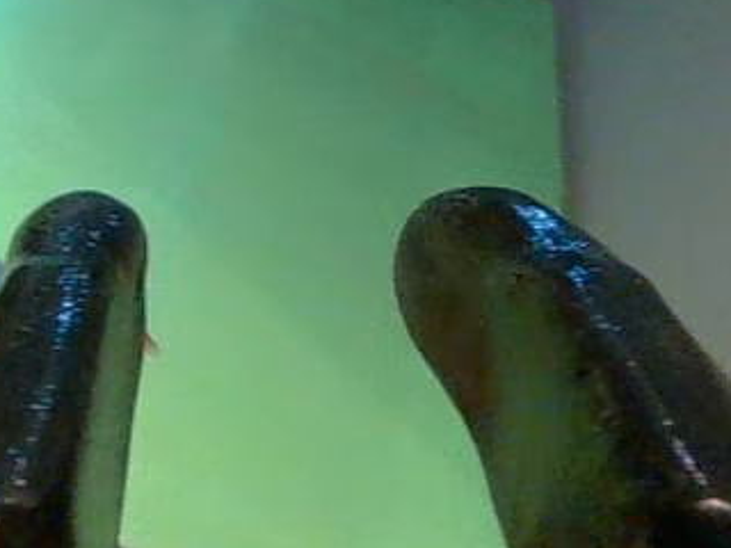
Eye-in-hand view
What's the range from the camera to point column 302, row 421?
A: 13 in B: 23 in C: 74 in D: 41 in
A

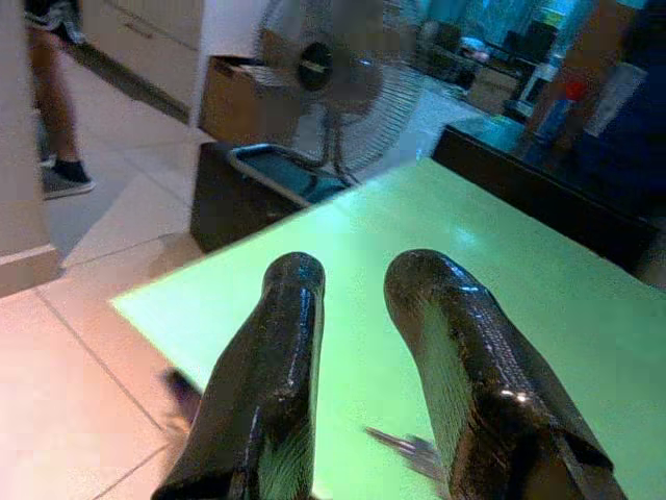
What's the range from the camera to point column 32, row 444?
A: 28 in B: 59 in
A

